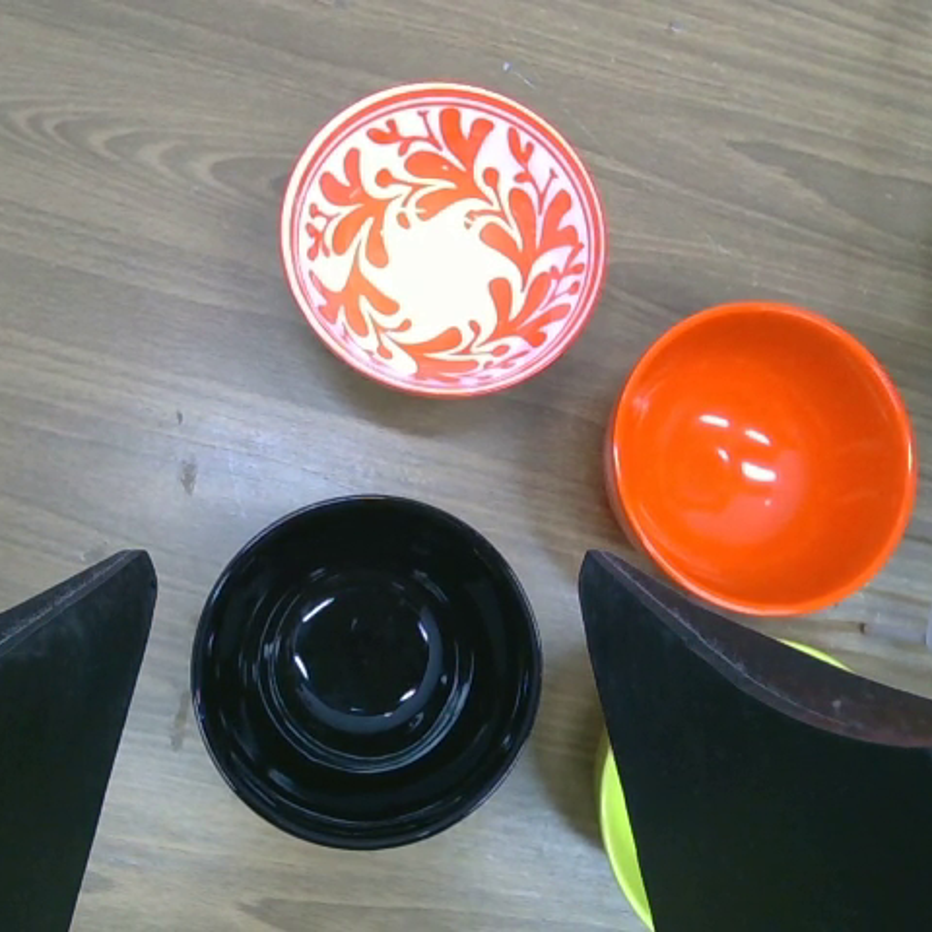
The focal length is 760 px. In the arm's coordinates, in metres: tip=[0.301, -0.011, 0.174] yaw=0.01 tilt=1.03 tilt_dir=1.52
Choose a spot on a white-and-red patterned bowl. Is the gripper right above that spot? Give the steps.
White-and-red patterned bowl: at (441, 224)
Going straight down, the gripper lands at: (345, 580)
Offset right in the image ≈ 0.036 m
Offset up in the image ≈ 0.143 m
Image right, in the arm's axes = (cos(yaw), sin(yaw)) = (cos(0.01), sin(0.01)) = (1.000, 0.010)
Image up, in the arm's axes = (-sin(yaw), cos(yaw)) = (-0.010, 1.000)
Move = offset right × image right + offset up × image up = 0.036 × (1.000, 0.010) + 0.143 × (-0.010, 1.000) = (0.035, 0.143) m
New position = tip + move = (0.301, -0.011) + (0.035, 0.143) = (0.336, 0.132) m
Distance to move = √(0.035² + 0.143²) = 0.147 m
Lined up (within 0.02 m)? 0.147 ≥ 0.02, so no
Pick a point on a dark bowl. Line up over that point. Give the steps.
Dark bowl: at (367, 659)
Going straight down, the gripper lands at: (345, 580)
Offset right in the image ≈ 0.009 m
Offset up in the image ≈ -0.029 m
Image right, in the arm's axes = (cos(yaw), sin(yaw)) = (cos(0.01), sin(0.01)) = (1.000, 0.010)
Image up, in the arm's axes = (-sin(yaw), cos(yaw)) = (-0.010, 1.000)
Move = offset right × image right + offset up × image up = 0.009 × (1.000, 0.010) + (-0.029) × (-0.010, 1.000) = (0.009, -0.029) m
New position = tip + move = (0.301, -0.011) + (0.009, -0.029) = (0.310, -0.040) m
Distance to move = √(0.009² + (-0.029)²) = 0.030 m
Already lined up (within 0.02 m)? 0.030 ≥ 0.02, so no
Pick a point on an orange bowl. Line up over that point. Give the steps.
Orange bowl: at (762, 435)
Going straight down, the gripper lands at: (345, 580)
Offset right in the image ≈ 0.162 m
Offset up in the image ≈ 0.056 m
Image right, in the arm's axes = (cos(yaw), sin(yaw)) = (cos(0.01), sin(0.01)) = (1.000, 0.010)
Image up, in the arm's axes = (-sin(yaw), cos(yaw)) = (-0.010, 1.000)
Move = offset right × image right + offset up × image up = 0.162 × (1.000, 0.010) + 0.056 × (-0.010, 1.000) = (0.161, 0.058) m
New position = tip + move = (0.301, -0.011) + (0.161, 0.058) = (0.462, 0.047) m
Distance to move = √(0.161² + 0.058²) = 0.171 m
Already lined up (within 0.02 m)? 0.171 ≥ 0.02, so no
